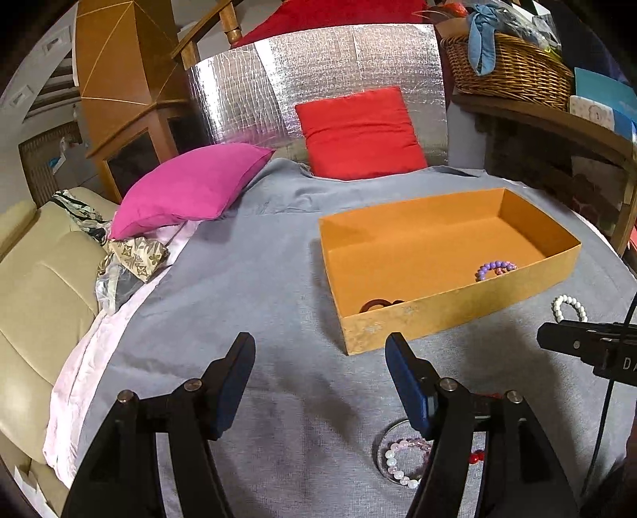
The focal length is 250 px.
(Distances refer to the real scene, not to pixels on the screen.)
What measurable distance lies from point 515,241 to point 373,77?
81.3 cm

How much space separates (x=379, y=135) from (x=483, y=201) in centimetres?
50.8

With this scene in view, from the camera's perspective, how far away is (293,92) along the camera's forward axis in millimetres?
748

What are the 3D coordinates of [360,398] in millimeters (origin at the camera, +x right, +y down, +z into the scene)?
(39, 117, 207)

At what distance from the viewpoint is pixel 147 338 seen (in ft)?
1.043

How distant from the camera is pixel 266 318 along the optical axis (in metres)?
0.312

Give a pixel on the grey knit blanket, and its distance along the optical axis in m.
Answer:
[247, 287], 0.372 m

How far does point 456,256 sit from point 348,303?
0.180m

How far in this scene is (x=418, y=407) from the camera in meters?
0.070

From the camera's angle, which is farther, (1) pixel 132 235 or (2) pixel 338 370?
(1) pixel 132 235

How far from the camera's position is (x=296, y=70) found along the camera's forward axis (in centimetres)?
68.7

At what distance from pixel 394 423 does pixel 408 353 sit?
0.432ft

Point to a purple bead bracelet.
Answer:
[495,269]

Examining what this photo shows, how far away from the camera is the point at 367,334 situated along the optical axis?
222 millimetres

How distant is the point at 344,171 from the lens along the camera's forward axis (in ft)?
2.379

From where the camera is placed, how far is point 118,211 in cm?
46.7

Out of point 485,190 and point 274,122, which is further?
point 274,122

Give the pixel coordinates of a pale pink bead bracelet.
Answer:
(402, 460)

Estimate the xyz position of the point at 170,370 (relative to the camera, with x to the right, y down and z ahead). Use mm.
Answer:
(-197, 129, 264)

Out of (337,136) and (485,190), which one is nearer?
(485,190)
